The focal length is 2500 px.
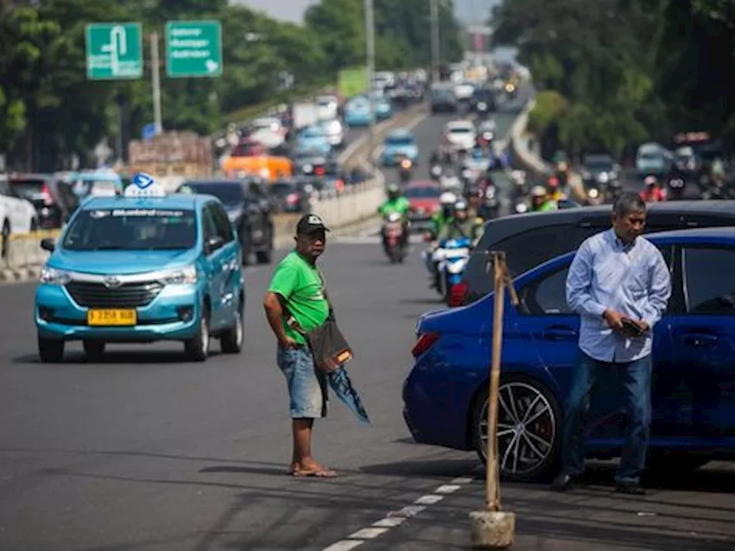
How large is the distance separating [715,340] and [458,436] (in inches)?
67.2

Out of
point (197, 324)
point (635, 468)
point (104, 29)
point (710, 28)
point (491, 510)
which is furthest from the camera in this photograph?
point (104, 29)

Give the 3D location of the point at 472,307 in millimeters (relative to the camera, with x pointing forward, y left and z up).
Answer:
(15065, -633, -191)

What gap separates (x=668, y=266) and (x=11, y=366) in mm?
11338

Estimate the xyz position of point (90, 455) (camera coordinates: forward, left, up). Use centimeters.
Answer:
(1652, 183, -119)

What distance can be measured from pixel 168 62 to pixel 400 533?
65556 millimetres

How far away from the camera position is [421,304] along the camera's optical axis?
3532cm

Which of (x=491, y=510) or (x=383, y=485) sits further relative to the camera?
(x=383, y=485)

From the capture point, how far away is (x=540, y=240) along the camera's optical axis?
18552 millimetres

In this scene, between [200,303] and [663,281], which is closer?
[663,281]

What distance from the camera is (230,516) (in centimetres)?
1326

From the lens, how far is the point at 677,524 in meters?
12.9

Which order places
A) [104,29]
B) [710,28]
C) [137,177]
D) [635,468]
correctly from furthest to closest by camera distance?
[104,29]
[710,28]
[137,177]
[635,468]

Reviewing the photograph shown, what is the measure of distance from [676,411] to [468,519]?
177 cm

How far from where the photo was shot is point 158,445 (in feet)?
56.4

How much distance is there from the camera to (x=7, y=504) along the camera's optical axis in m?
13.9

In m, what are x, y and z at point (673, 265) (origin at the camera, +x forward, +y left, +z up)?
(14.56, -1.78, 0.06)

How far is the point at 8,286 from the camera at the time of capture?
143 ft

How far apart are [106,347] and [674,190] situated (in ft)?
101

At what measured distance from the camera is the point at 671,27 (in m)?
64.7

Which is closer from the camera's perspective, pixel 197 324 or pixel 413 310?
pixel 197 324

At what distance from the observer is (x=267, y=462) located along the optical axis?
52.5ft

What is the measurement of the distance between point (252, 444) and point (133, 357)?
30.6 feet
